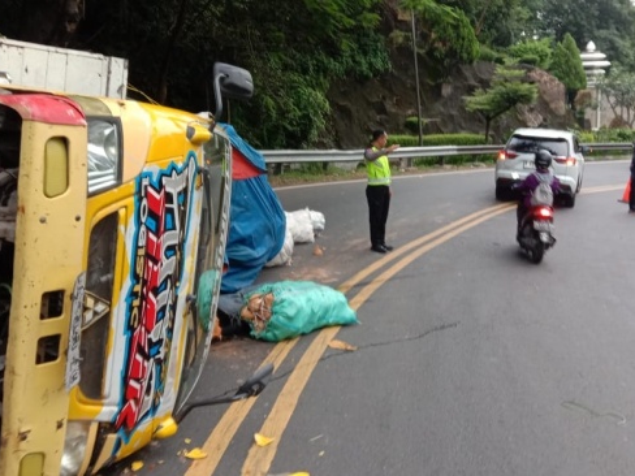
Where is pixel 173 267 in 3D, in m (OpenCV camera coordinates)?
(-0.71, 0.15, 3.76)

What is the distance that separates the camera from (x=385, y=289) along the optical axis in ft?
27.7

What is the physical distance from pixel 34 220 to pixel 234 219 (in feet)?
17.1

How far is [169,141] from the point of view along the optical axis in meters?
3.70

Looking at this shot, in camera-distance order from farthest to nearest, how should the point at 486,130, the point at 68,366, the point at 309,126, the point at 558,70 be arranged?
the point at 558,70
the point at 486,130
the point at 309,126
the point at 68,366

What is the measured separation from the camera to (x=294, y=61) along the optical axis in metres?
22.6

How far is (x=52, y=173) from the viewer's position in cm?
292

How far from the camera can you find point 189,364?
435cm

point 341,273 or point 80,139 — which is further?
point 341,273

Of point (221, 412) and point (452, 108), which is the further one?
point (452, 108)

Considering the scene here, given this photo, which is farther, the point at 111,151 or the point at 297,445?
the point at 297,445

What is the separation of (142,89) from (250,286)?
38.7 feet

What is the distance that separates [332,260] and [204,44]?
1059 centimetres

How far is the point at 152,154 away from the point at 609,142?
1426 inches

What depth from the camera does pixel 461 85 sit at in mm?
37175

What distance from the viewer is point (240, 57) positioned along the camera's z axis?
61.1ft

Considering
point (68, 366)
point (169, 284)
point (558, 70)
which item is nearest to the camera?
point (68, 366)

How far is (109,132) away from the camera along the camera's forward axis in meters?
3.32

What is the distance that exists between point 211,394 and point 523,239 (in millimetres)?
6310

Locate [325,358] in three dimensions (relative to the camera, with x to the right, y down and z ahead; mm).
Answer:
(69, 968, 6030)

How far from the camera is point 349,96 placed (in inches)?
1208

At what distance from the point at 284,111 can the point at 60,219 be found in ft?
60.4

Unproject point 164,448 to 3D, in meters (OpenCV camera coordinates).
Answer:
(-0.87, 1.20, 4.31)
